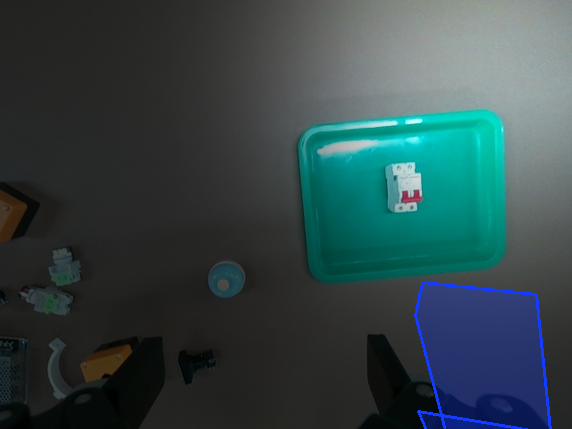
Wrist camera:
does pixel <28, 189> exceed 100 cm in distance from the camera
Nope

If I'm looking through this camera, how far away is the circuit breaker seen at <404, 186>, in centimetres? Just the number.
52.6

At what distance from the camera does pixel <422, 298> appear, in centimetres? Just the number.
61.7

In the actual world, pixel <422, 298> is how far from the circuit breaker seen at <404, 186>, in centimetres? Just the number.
22.3

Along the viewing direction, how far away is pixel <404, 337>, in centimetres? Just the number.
62.6

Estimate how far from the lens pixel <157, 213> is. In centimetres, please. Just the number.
59.9

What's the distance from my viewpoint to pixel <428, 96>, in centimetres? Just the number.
57.4

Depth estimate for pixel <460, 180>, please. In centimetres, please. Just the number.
59.0

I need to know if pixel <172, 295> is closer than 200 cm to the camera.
Yep

